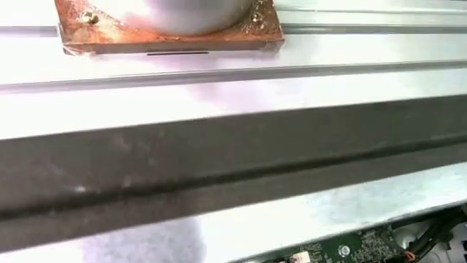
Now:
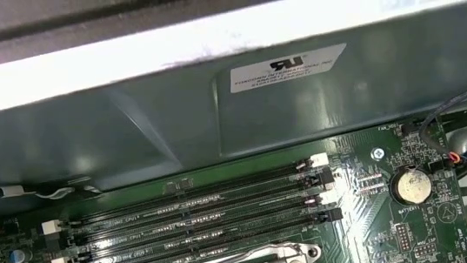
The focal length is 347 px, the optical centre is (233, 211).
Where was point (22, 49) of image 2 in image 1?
[231, 196]
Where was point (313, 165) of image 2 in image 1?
[296, 262]
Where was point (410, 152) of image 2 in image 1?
[368, 249]
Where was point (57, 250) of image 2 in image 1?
out of view
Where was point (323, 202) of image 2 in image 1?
out of view
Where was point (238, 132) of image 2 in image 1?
hidden
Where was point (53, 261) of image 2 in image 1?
out of view
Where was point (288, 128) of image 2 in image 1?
hidden
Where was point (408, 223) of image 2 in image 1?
out of view
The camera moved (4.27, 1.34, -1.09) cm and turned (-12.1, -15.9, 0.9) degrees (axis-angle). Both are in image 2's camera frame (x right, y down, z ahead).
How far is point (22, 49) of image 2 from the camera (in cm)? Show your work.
In image 1: (231, 196)
Lens distortion: small
Without the rotation = (231, 196) rotated by (12.1, 15.9, -0.9) degrees = (331, 117)
Disparity in x = 331 - 22 = 309 px
Pixels from centre = 331 - 233 = 98 px
Depth = (focal length · move right - pixels from centre · move ahead) / disparity = (347 · 4.27 - 98 · (-1.09)) / 309 = (1481.69 - (-106.82)) / 309 = 1588.51 / 309 = 5.1 cm
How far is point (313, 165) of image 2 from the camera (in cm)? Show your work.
In image 1: (296, 262)
Lens distortion: small
Without the rotation = (296, 262) rotated by (12.1, 15.9, -0.9) degrees = (403, 187)
Disparity in x = 403 - 313 = 90 px
Pixels from centre = 403 - 233 = 170 px
Depth = (focal length · move right - pixels from centre · move ahead) / disparity = (347 · 4.27 - 170 · (-1.09)) / 90 = (1481.69 - (-185.3)) / 90 = 1666.99 / 90 = 18.5 cm
